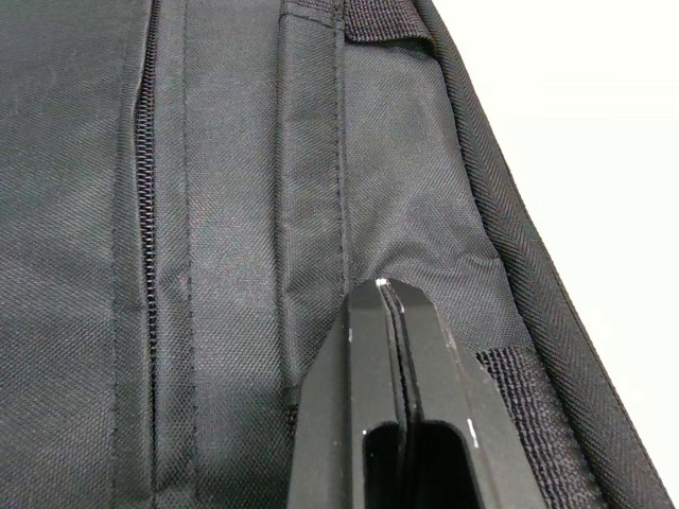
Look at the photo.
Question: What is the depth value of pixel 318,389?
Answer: about 6.5cm

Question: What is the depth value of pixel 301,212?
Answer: about 10.5cm

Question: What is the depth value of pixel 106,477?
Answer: about 8.1cm

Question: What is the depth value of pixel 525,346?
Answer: about 9.6cm

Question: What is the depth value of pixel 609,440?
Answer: about 8.3cm

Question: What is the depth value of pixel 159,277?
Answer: about 9.5cm

